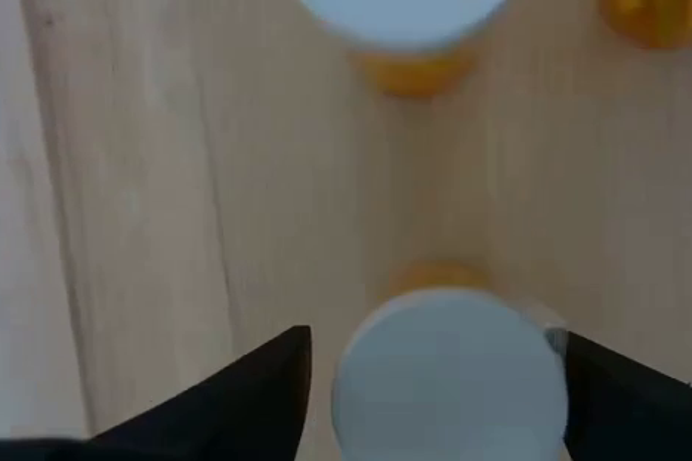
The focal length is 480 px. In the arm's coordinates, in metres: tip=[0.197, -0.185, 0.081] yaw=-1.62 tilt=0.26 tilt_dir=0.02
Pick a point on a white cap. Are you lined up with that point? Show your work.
White cap: at (450, 384)
Spot straight below the gripper: (436, 353)
Error right in the image ≈ 0.001 m
Error up in the image ≈ 0.000 m
Image right, in the arm's axes = (cos(yaw), sin(yaw)) = (cos(-1.62), sin(-1.62)) = (-0.049, -0.999)
Image up, in the arm's axes = (-sin(yaw), cos(yaw)) = (0.999, -0.049)
Move = error right × image right + error up × image up = 0.001 × (-0.049, -0.999) + 0.000 × (0.999, -0.049) = (0.000, -0.001) m
Target = tip + move = (0.197, -0.185) + (0.000, -0.001) = (0.197, -0.186) m
Length of the move = √(0.000² + (-0.001)²) = 0.001 m
Lined up (within 0.02 m)? 0.001 < 0.02, so yes
